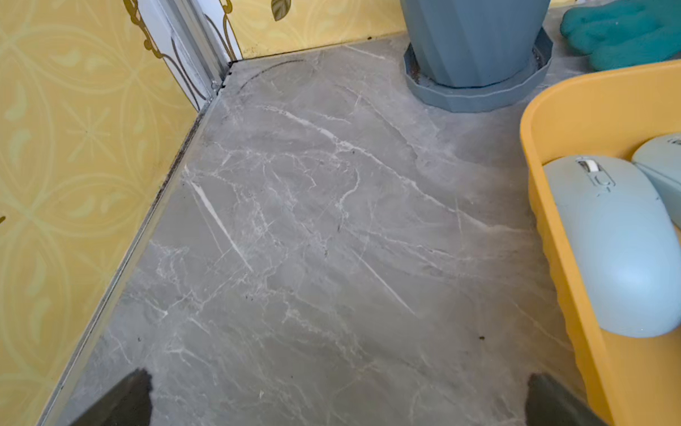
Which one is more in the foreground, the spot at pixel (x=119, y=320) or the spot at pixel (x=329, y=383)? The spot at pixel (x=329, y=383), by the look of it.
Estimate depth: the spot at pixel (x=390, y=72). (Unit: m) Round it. The camera is 0.40 m from the spot at pixel (x=390, y=72).
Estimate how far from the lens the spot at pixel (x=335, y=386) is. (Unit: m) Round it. About 0.23 m.
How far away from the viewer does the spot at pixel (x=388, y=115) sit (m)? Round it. 0.36 m from the camera.
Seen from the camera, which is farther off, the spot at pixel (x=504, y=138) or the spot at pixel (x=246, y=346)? I think the spot at pixel (x=504, y=138).
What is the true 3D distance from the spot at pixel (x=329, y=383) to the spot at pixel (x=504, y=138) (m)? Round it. roughly 0.22 m
